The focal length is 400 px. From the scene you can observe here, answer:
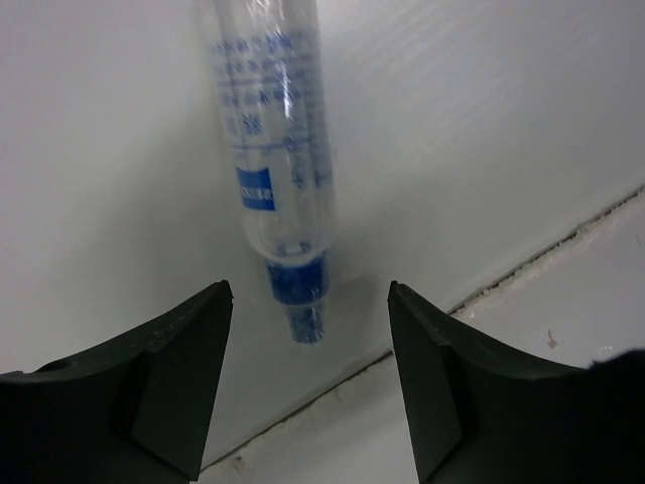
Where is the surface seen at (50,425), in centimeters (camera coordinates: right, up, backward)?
(-3.8, -2.5, -5.4)

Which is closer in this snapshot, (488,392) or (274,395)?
(488,392)

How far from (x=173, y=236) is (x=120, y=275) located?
0.094 feet

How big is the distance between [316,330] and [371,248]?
3.9 cm

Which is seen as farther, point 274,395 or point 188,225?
point 274,395

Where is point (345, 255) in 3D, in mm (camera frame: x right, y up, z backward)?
(8, -5, -161)

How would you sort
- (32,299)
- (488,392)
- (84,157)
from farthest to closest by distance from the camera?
(32,299) > (84,157) > (488,392)

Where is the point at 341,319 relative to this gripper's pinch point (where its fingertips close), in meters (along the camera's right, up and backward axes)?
(0.013, -0.015, -0.025)

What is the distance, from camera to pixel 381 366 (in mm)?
185

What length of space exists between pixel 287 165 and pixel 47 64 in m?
0.086

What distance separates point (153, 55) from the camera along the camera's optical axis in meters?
0.126

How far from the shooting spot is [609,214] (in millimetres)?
161

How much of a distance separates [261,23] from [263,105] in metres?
0.020

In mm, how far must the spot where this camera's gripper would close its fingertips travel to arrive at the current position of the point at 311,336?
19

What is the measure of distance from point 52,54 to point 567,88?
0.572ft

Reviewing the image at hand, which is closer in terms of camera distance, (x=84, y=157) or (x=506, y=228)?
(x=84, y=157)

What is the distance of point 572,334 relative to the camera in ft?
0.602

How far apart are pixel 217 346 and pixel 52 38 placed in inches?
4.35

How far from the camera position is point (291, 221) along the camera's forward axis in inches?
4.93

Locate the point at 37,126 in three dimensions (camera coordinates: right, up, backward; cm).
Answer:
(-9.8, 3.9, -13.2)

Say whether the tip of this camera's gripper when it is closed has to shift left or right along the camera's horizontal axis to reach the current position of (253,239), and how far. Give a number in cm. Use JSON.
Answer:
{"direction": "left", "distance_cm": 1.8}

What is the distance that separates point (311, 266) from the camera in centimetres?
13.8

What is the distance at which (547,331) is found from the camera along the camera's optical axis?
18.2cm

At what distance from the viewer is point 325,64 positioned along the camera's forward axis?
0.431 feet

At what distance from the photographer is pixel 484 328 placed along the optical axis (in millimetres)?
178

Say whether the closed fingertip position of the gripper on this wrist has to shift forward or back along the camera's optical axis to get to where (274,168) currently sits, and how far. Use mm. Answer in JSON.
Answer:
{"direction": "back", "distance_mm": 33}

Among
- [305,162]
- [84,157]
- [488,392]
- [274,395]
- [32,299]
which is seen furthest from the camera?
[274,395]
